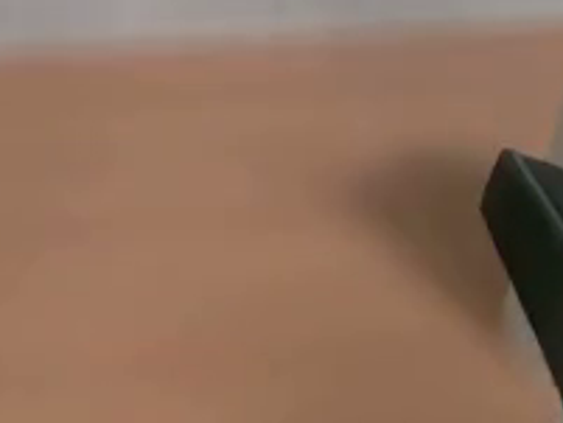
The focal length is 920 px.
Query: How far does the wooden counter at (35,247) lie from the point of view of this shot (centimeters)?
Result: 63.9
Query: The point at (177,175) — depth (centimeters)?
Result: 73.5
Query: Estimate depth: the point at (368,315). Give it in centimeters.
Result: 62.1
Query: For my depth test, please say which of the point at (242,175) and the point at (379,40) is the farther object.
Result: point at (379,40)
